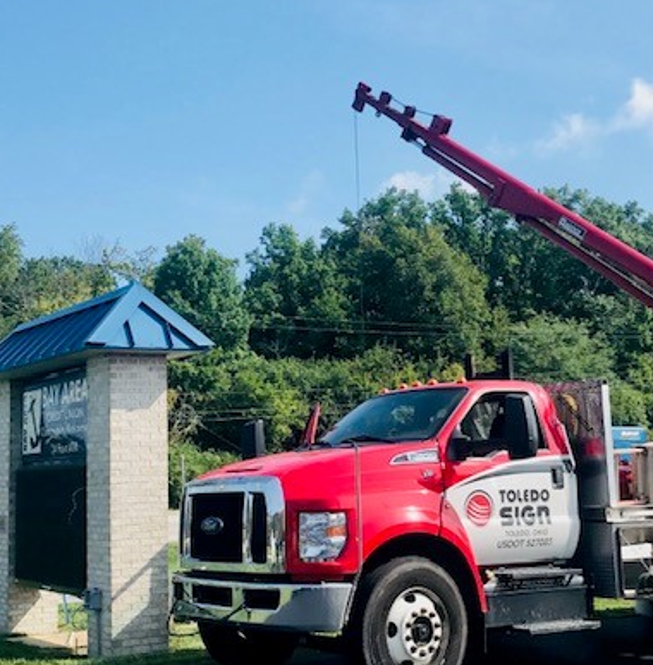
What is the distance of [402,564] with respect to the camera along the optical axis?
8531 millimetres

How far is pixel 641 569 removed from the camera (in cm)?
1013

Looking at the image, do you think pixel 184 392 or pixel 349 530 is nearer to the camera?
pixel 349 530

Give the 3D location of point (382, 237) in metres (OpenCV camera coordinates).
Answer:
(3.70, -6.27, 75.05)

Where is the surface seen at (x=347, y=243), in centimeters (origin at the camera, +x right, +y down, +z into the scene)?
(147, -613, 7763)

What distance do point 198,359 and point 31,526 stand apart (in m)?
46.8

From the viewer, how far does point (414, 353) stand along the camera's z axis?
6989 centimetres

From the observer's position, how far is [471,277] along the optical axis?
72.0 m

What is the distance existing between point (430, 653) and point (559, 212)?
875cm

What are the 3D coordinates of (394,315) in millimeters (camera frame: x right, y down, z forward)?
(4281, -1093, 71769)

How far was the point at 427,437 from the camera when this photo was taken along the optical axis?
30.3ft

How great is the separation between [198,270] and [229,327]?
3.76m

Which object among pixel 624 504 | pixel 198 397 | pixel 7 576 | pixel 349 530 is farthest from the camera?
pixel 198 397

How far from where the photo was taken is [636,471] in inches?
412

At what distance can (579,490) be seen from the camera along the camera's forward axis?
10.2 meters

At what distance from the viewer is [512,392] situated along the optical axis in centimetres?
985

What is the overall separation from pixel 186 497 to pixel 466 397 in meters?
2.52

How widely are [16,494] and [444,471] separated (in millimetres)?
6028

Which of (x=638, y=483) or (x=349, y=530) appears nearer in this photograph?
(x=349, y=530)

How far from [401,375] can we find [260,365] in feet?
27.5

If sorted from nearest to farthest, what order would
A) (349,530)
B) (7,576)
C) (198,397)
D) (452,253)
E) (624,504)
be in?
(349,530)
(624,504)
(7,576)
(198,397)
(452,253)

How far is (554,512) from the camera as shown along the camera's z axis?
381 inches

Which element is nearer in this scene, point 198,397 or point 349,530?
point 349,530
